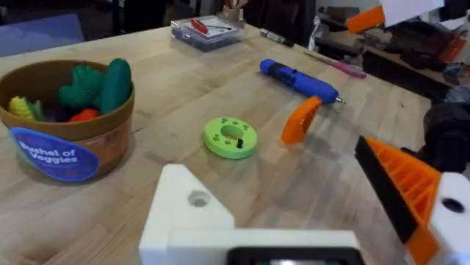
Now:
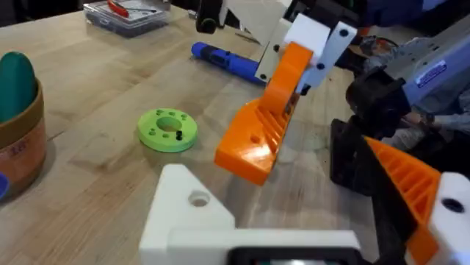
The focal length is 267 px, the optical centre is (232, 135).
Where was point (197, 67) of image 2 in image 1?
[263, 82]
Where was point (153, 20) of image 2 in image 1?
[228, 36]
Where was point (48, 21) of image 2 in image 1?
[141, 34]
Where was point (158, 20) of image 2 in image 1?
[233, 37]
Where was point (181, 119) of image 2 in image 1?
[243, 129]
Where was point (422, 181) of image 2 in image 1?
on the gripper
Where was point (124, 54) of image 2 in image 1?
[199, 66]
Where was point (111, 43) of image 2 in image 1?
[189, 55]
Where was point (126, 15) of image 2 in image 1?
[205, 32]
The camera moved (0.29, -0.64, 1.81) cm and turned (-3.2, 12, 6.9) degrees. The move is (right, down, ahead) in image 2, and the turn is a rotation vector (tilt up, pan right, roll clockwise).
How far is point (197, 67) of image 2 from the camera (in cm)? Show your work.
Match in image 1: (263, 82)
Lens distortion: small
With the camera's turn undone = (263, 82) rotated by (3.2, -12, -6.9) degrees = (199, 66)
Shift in x = 199 - 197 = 2 px, too small to triangulate
Depth ≈ 63.3 cm
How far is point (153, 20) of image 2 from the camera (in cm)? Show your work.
Match in image 1: (228, 36)
Lens distortion: small
With the camera's turn undone = (228, 36) rotated by (3.2, -12, -6.9) degrees = (157, 20)
Shift in x = 157 - 153 = 4 px, too small to triangulate
Depth ≈ 72.6 cm
